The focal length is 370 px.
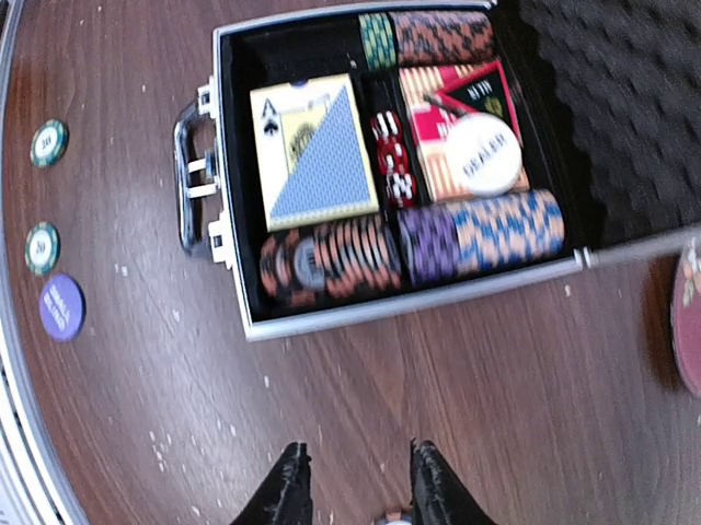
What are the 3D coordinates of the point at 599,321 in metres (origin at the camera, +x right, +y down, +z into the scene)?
(0.181, 0.045, 0.233)

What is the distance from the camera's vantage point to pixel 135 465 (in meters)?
0.204

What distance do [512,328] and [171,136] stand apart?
0.270 metres

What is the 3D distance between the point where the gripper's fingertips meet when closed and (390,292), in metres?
0.113

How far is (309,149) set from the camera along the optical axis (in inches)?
8.22

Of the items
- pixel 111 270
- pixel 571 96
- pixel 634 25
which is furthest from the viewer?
pixel 111 270

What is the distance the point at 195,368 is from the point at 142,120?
0.183 metres

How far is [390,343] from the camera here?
0.224 metres

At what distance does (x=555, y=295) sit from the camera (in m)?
0.233

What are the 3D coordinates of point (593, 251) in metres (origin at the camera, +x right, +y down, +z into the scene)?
(0.142, -0.005, 0.192)

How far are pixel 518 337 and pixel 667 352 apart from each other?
16.1 centimetres

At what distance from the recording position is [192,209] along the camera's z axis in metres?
0.221

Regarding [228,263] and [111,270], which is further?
[111,270]

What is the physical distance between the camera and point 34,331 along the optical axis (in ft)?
0.688

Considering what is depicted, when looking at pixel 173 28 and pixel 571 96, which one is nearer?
pixel 571 96

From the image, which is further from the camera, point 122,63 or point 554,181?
point 122,63

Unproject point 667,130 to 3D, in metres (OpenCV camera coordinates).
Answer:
(0.131, -0.055, 0.111)

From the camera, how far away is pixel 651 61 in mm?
107

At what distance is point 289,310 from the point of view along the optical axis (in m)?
0.195

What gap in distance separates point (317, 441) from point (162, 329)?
4.83 inches

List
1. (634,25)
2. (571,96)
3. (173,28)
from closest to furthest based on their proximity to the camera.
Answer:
1. (634,25)
2. (571,96)
3. (173,28)

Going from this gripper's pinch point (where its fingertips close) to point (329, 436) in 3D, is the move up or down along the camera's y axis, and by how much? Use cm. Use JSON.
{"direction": "down", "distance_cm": 5.7}

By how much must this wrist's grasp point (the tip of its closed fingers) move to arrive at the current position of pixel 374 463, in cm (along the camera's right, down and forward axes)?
(1.0, 7.6, 12.3)

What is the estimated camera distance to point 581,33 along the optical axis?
5.99 inches

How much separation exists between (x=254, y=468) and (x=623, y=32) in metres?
0.320

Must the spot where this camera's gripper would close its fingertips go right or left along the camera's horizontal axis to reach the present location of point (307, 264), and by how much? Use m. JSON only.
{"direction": "left", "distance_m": 0.027}

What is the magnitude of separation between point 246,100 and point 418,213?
0.421 ft
